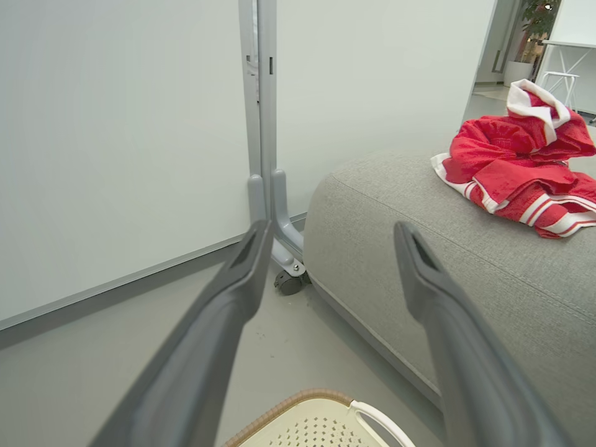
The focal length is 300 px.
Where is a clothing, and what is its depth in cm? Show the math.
Location: (523, 167)
Endpoints: (498, 216), (575, 112)
Apparent span = √((575 − 498)² + (216 − 112)²) = 129 px
Real span ≈ 17.2 cm
Distance = focal length × real span / apparent span = 300 × 17.2 / 129 = 40.0 cm
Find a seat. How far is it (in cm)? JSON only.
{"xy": [516, 279], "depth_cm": 34.5}
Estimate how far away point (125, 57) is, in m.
0.49
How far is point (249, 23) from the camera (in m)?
0.60
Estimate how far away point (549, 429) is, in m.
0.05
